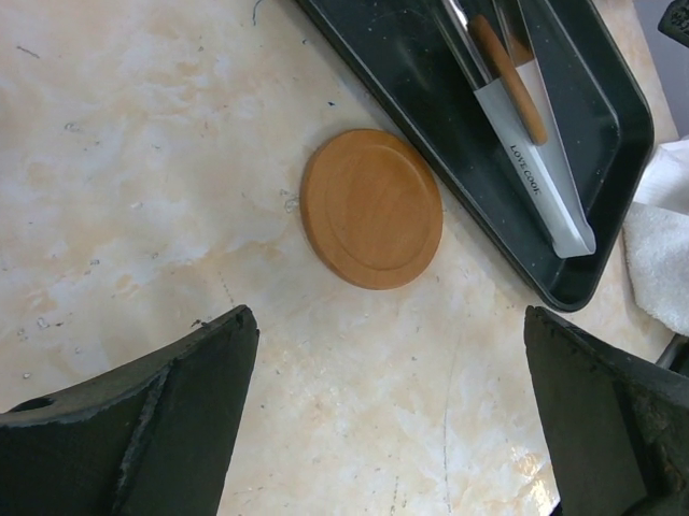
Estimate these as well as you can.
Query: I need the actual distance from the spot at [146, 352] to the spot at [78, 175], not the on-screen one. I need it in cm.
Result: 7.6 cm
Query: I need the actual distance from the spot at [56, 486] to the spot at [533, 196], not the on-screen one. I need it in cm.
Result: 31.3 cm
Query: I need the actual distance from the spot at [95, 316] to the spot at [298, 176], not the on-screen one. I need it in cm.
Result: 11.1 cm
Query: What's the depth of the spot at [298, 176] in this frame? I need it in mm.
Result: 242 mm
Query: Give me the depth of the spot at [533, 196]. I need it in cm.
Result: 31.7 cm
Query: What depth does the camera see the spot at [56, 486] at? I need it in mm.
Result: 64 mm
